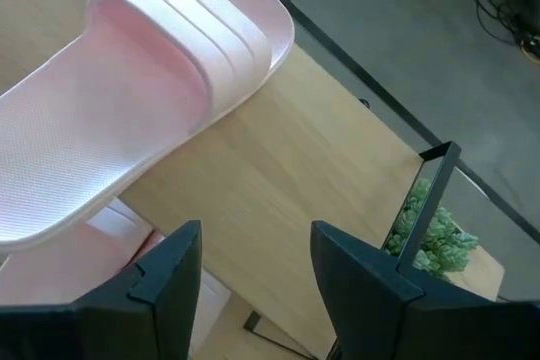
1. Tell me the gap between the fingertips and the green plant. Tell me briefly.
Approximately 270mm.
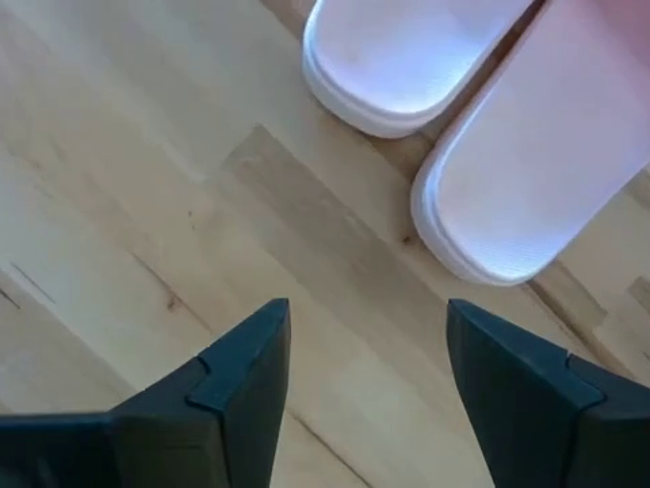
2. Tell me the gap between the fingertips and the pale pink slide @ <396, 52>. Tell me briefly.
Approximately 138mm.
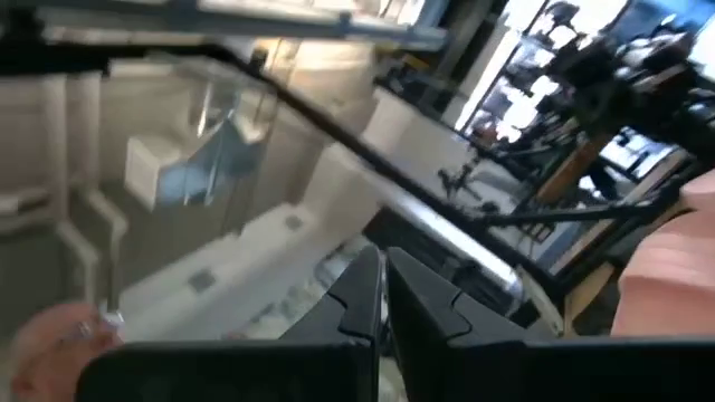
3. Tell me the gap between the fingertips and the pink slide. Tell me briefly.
Approximately 412mm.
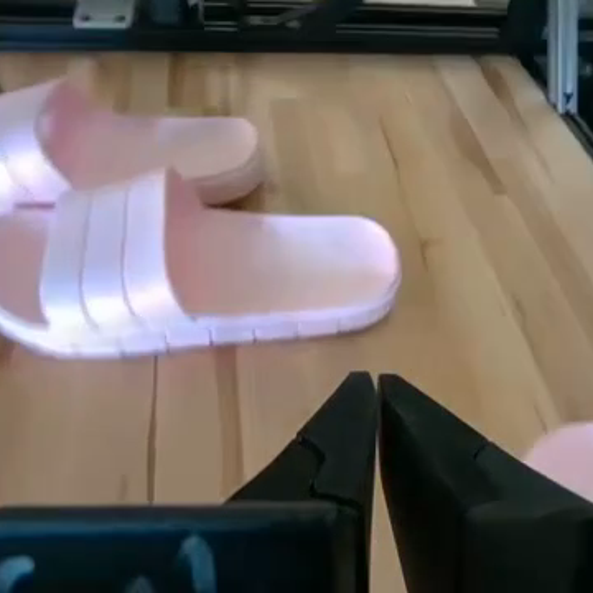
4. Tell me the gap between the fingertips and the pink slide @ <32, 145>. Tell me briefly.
Approximately 294mm.
